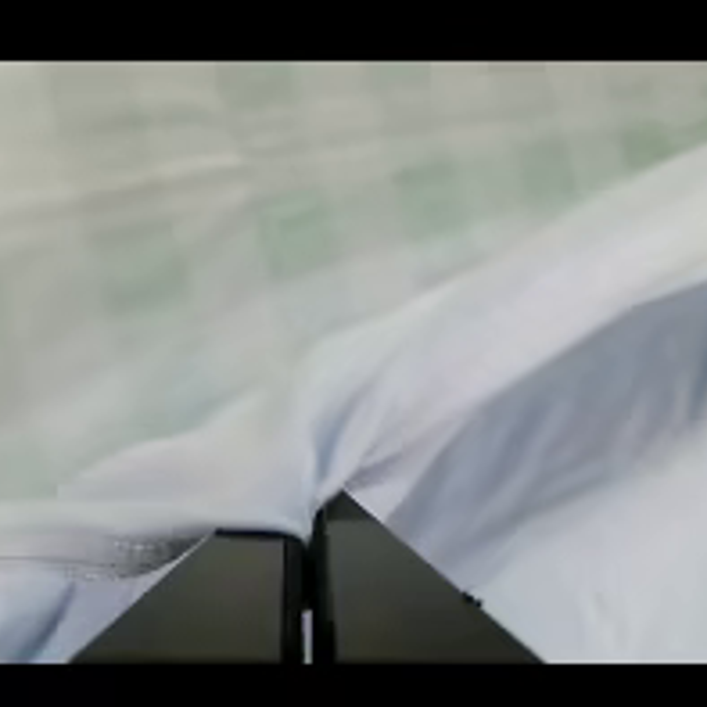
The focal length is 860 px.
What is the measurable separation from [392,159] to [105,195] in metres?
0.15

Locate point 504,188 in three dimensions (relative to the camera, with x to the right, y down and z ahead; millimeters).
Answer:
(80, -88, 464)

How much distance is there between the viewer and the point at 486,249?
0.46m

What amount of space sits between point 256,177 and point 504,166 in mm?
143

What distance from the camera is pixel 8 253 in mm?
345

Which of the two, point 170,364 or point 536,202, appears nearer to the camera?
point 170,364

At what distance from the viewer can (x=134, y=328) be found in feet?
1.20

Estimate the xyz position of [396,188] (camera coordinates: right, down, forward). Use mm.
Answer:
(21, -82, 433)

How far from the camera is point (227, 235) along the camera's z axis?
390 millimetres

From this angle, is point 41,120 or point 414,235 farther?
point 414,235

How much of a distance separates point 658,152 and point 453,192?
15.0 cm

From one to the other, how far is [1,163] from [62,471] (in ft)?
0.42

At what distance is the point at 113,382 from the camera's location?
35.9cm

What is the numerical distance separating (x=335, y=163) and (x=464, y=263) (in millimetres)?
85

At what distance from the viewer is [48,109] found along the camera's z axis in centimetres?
35.9

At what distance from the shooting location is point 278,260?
0.40 m

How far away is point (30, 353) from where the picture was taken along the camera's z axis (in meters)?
0.34

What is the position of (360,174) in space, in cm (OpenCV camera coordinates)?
(0.3, -8.8, 42.5)

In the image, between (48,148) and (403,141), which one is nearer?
(48,148)

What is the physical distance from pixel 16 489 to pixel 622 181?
0.37 meters

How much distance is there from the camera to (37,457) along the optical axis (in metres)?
0.34
